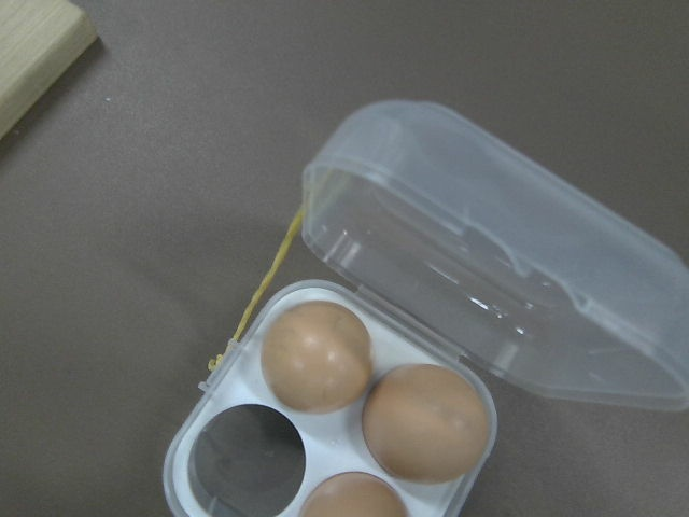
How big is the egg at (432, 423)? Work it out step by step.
Actual size: about 4.4 cm
Endpoints: (363, 423), (488, 423)
Size in the image = 488 - 363 = 125 px
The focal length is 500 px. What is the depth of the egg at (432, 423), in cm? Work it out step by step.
Depth = focal length * actual size / size in the image = 500 * 4.4 / 125 = 17.6 cm
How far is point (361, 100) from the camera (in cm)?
25.8
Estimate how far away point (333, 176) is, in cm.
14.0
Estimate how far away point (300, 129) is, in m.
0.25
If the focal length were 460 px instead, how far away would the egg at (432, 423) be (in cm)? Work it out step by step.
Depth = focal length * actual size / size in the image = 460 * 4.4 / 125 = 16.2 cm
